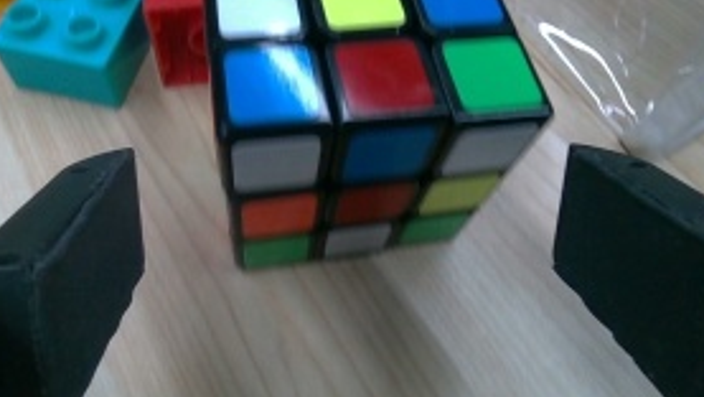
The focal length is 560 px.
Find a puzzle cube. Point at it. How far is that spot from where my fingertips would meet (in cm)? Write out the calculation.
Where the fingertips would meet: pixel (345, 170), depth ≈ 11.2 cm
Puzzle cube: pixel (362, 75), depth ≈ 9.1 cm
Forward = object depth - fingertip depth = 9.1 - 11.2 = -2.1 cm
Right of the fingertips ≈ 0.1 cm
Down from the fingertips ≈ -1.7 cm
Total distance = √(forward² + right² + down²) = √((-2.1)² + 0.1² + (-1.7)²) = 2.7 cm
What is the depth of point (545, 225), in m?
0.143
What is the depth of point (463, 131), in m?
0.091
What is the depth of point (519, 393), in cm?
12.1
